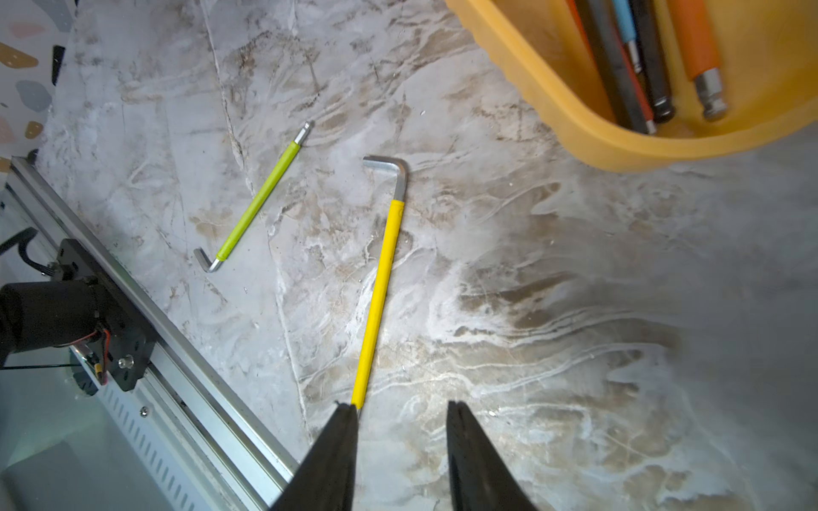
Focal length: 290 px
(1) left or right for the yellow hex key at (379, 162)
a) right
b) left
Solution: b
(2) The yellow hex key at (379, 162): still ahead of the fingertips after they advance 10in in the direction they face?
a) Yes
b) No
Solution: b
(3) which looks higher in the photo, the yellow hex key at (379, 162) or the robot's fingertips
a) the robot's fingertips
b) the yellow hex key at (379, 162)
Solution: b
